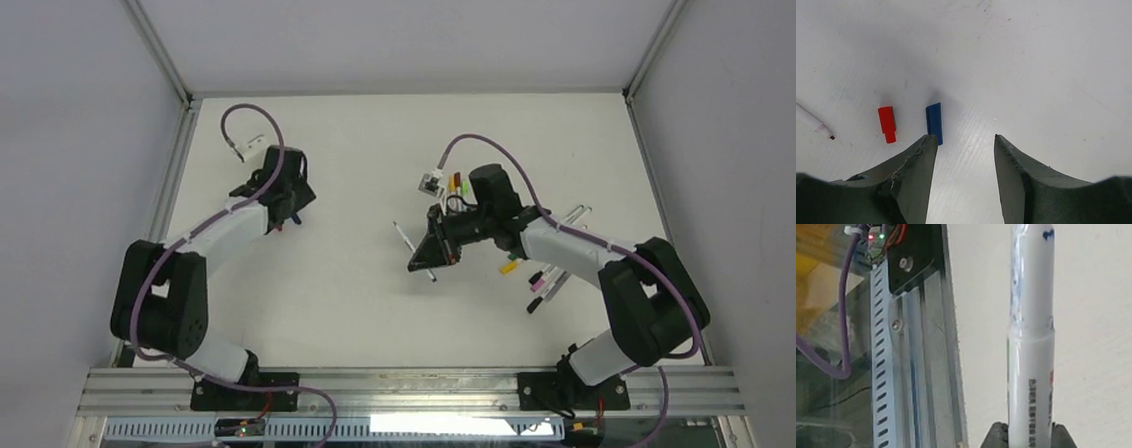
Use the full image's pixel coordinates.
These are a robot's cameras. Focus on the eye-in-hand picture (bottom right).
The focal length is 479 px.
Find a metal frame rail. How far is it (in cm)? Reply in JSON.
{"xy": [889, 387], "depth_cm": 42.2}
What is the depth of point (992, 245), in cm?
36.3
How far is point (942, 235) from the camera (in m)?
0.413
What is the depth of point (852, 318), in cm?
50.5
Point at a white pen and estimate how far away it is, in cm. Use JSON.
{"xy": [1032, 313], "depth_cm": 9.9}
